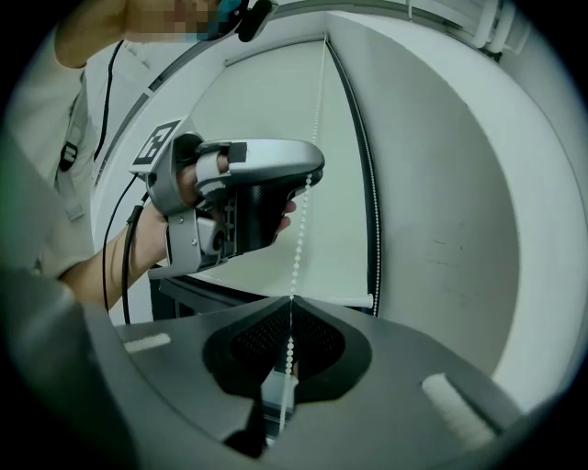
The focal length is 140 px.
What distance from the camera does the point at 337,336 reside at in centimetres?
5.8

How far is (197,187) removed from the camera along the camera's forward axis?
0.297 ft

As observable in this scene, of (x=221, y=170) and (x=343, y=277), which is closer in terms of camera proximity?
(x=221, y=170)

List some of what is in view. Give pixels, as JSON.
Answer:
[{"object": "bead chain", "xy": [300, 229]}]

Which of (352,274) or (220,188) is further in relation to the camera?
(352,274)

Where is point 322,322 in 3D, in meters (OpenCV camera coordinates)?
(0.015, 0.052, 0.071)

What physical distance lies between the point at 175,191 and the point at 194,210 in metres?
0.019

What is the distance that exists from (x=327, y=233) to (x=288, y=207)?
0.441 ft

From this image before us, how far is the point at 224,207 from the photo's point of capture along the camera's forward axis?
0.395 feet

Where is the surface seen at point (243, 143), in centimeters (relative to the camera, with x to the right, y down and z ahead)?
(-3.8, -6.4, 8.7)

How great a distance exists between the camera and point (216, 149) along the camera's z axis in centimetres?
8.8

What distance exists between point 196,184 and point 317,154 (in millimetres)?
97

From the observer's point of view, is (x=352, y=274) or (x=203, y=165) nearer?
(x=203, y=165)

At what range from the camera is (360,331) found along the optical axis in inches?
2.17

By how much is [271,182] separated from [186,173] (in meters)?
0.071

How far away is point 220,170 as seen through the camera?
3.55 inches

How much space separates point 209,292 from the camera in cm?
34.8

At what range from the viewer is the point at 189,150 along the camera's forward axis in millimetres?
86
